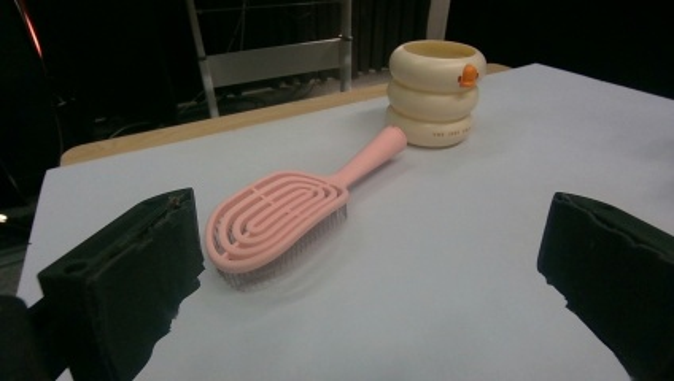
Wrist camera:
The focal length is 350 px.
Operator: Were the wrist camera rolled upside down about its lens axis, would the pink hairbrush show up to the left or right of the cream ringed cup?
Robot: right
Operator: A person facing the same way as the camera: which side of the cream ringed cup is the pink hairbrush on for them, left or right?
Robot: left
